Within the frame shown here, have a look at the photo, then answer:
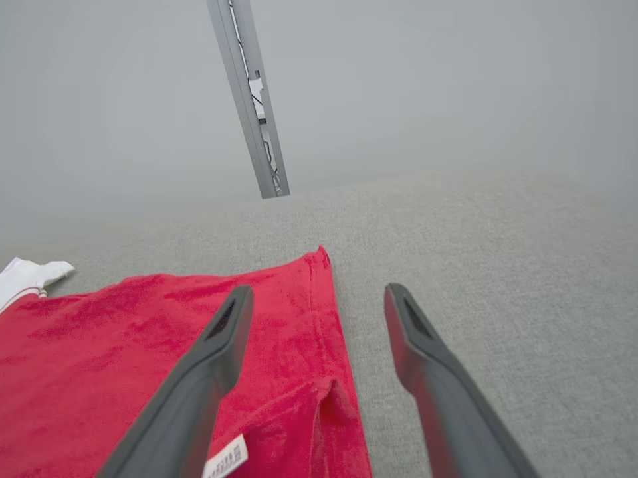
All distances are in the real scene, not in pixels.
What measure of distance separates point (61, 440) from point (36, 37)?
2.456ft

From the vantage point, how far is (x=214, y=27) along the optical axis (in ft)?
1.994

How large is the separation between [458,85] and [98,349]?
2.400 feet

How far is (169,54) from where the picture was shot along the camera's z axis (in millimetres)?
624

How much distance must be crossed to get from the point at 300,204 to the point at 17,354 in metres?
0.305

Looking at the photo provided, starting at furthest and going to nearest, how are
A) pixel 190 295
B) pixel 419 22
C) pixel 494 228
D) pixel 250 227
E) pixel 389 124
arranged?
1. pixel 389 124
2. pixel 419 22
3. pixel 250 227
4. pixel 494 228
5. pixel 190 295

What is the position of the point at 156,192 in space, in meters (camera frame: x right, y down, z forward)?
(-0.374, -0.107, 0.752)

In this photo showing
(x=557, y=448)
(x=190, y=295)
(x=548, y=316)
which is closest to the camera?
(x=557, y=448)

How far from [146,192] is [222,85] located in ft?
0.982

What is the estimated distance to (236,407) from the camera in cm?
17.3

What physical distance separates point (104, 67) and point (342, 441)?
76.1cm

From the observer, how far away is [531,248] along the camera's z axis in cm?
27.2

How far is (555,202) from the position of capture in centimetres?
33.8

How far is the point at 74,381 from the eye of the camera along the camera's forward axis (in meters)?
0.200

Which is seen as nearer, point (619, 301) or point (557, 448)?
point (557, 448)

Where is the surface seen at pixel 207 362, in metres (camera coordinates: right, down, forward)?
(-0.026, 0.028, 0.073)

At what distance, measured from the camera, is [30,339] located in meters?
0.240

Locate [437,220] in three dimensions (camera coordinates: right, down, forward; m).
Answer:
(0.117, -0.018, 0.329)

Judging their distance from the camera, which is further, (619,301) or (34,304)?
(34,304)

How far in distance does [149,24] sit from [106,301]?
0.572 m

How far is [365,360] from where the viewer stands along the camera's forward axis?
0.194 metres

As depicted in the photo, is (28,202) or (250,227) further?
(28,202)

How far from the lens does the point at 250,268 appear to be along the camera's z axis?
29.1 cm
